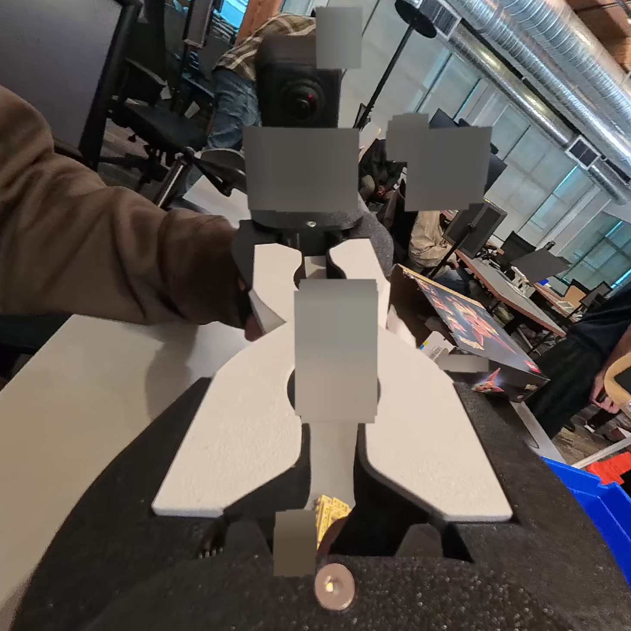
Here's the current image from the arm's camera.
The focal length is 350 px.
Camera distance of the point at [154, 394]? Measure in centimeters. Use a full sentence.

Seen from the camera, the point at [154, 394] lies at a depth of 29.2 cm.

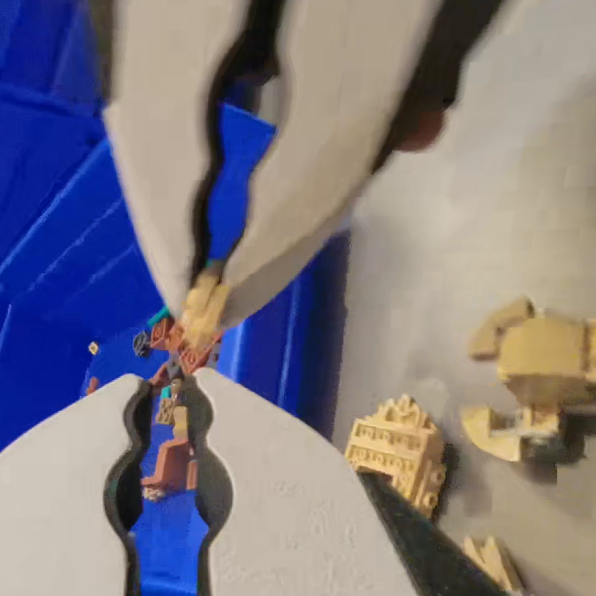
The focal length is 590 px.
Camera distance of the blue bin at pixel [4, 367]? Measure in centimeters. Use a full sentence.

Seen from the camera, the blue bin at pixel [4, 367] lies at a depth of 42.9 cm.

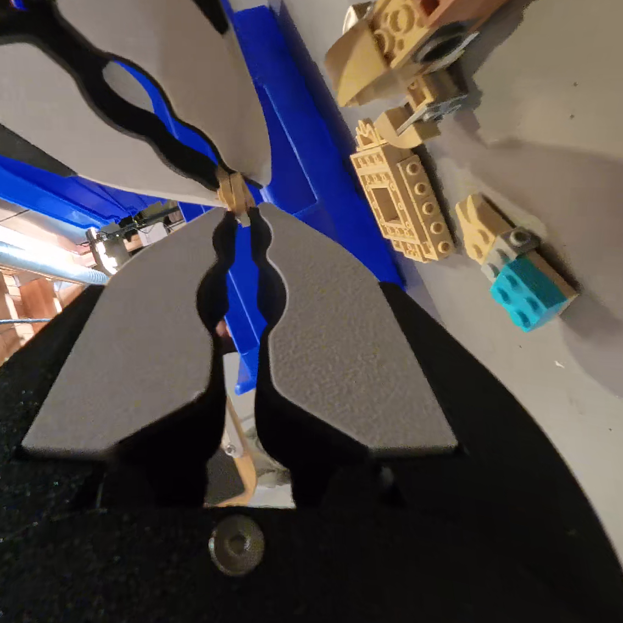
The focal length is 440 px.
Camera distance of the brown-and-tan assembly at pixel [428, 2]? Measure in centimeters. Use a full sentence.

Seen from the camera, the brown-and-tan assembly at pixel [428, 2] lies at a depth of 9.3 cm.

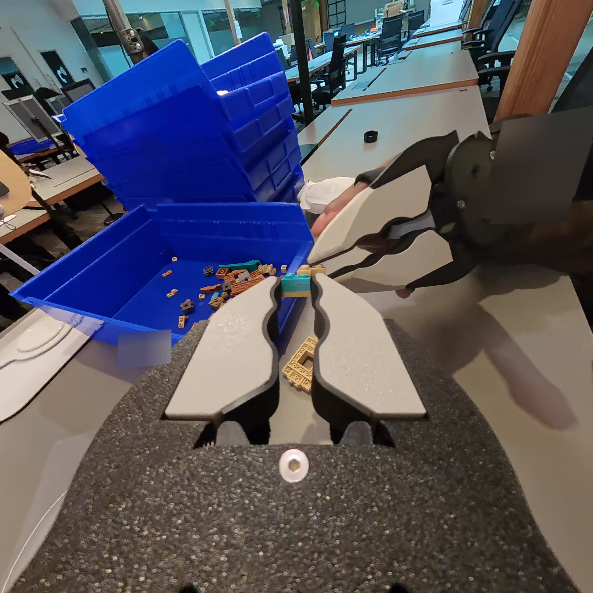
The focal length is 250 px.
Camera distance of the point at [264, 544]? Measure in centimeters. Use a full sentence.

Seen from the camera, the point at [264, 544] lies at a depth of 4.0 cm.

